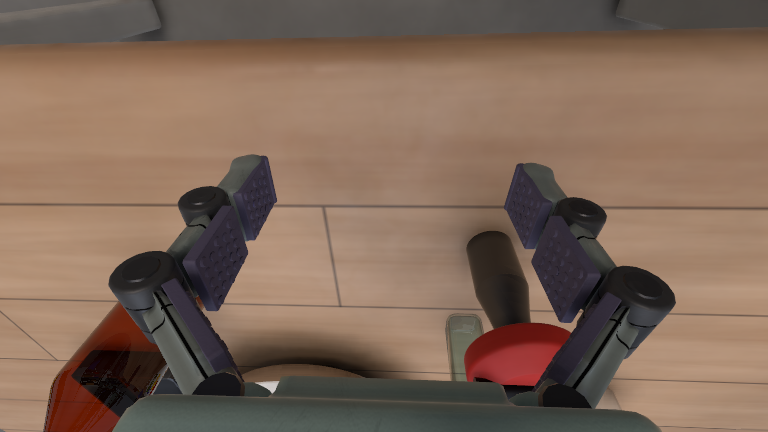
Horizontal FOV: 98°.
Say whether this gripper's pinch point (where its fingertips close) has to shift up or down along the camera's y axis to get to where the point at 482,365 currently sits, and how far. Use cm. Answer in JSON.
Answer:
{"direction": "down", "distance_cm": 9.2}

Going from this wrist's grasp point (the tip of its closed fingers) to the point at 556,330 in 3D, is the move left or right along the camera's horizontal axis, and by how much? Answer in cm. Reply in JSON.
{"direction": "right", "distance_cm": 8.6}

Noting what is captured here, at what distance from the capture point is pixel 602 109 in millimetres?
198

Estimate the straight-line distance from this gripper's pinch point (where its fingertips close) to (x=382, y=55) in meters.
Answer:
0.095

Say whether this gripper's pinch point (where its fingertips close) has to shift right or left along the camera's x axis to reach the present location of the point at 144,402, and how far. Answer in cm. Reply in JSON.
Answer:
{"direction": "left", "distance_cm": 3.7}

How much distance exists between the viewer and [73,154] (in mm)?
235

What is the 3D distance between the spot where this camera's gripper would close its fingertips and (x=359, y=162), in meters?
0.093

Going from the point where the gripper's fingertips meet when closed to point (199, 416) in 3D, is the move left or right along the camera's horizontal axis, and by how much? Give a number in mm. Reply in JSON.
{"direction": "left", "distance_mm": 28}

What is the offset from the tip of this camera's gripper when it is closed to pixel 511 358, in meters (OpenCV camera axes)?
(0.062, 0.085, 0.030)

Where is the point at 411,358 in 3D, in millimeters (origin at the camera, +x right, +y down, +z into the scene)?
(31, 160, 375)

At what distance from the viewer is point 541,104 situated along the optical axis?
198 millimetres

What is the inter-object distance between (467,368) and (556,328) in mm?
52

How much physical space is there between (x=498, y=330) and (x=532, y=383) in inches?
1.23

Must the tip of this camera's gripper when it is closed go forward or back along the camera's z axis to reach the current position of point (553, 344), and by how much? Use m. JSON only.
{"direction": "forward", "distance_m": 0.026}

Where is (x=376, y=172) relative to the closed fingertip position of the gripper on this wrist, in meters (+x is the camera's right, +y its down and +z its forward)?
(-0.008, -0.018, 0.092)

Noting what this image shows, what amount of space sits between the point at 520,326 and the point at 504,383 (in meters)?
0.031

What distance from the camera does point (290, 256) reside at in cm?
28.6

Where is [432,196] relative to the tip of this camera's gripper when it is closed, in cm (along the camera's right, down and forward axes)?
(3.2, -0.1, 10.2)

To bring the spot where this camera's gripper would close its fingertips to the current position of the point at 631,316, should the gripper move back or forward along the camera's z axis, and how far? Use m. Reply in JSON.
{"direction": "back", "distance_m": 0.058}

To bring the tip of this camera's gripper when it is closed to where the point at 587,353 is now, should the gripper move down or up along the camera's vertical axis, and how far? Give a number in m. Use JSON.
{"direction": "down", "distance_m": 0.042}
